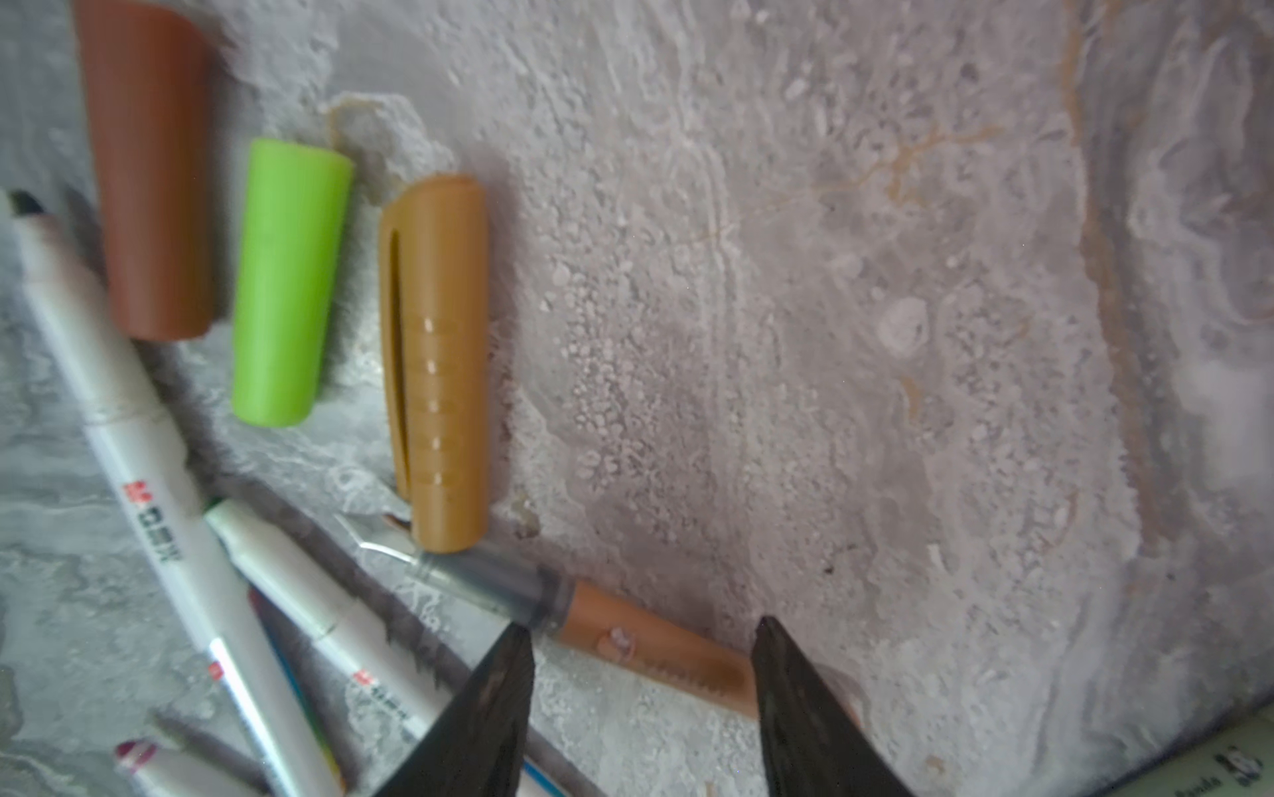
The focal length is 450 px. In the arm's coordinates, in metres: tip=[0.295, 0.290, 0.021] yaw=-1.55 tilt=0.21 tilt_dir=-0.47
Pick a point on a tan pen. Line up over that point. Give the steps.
Tan pen: pixel (541, 599)
Spot straight below the gripper: (640, 645)
Error right in the picture ≈ -0.020 m
Error up in the picture ≈ 0.011 m
Picture right, in the arm's axes = (cos(yaw), sin(yaw)) = (cos(-1.55), sin(-1.55)) = (0.021, -1.000)
Picture up, in the arm's axes = (-sin(yaw), cos(yaw)) = (1.000, 0.021)
Move = error right · picture right + error up · picture up = -0.020 · (0.021, -1.000) + 0.011 · (1.000, 0.021) = (0.011, 0.020) m
New position = tip + move = (0.295, 0.290) + (0.011, 0.020) = (0.306, 0.310) m
Length of the move = √(0.011² + 0.020²) = 0.023 m
Lined up to begin with (within 0.02 m)? 0.023 ≥ 0.02, so no
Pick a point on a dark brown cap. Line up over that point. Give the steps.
Dark brown cap: pixel (148, 56)
Spot straight below the gripper: (640, 645)
Error right in the picture ≈ -0.065 m
Error up in the picture ≈ 0.098 m
Picture right, in the arm's axes = (cos(yaw), sin(yaw)) = (cos(-1.55), sin(-1.55)) = (0.021, -1.000)
Picture up, in the arm's axes = (-sin(yaw), cos(yaw)) = (1.000, 0.021)
Move = error right · picture right + error up · picture up = -0.065 · (0.021, -1.000) + 0.098 · (1.000, 0.021) = (0.097, 0.067) m
New position = tip + move = (0.295, 0.290) + (0.097, 0.067) = (0.392, 0.357) m
Length of the move = √(0.097² + 0.067²) = 0.118 m
Lined up to begin with (within 0.02 m)? 0.118 ≥ 0.02, so no
